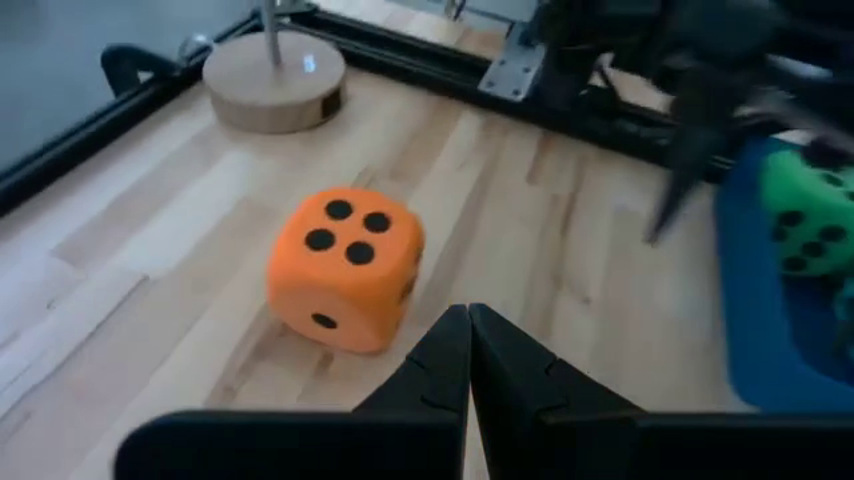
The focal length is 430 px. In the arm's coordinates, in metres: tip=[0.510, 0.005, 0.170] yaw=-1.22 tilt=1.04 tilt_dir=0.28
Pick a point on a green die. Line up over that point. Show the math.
Green die: at (807, 194)
Going straight down, the gripper lands at: (411, 475)
Offset right in the picture ≈ 0.295 m
Offset up in the picture ≈ 0.187 m
Picture right, in the arm's axes = (cos(yaw), sin(yaw)) = (cos(-1.22), sin(-1.22)) = (0.344, -0.939)
Picture up, in the arm's axes = (-sin(yaw), cos(yaw)) = (0.939, 0.344)
Move = offset right * picture right + offset up * picture up = 0.295 * (0.344, -0.939) + 0.187 * (0.939, 0.344) = (0.277, -0.213) m
New position = tip + move = (0.510, 0.005) + (0.277, -0.213) = (0.787, -0.208) m
Distance to move = sqrt(0.277^2 + (-0.213)^2) = 0.349 m
Lined up before moving (within 0.02 m)? 0.349 >= 0.02, so no
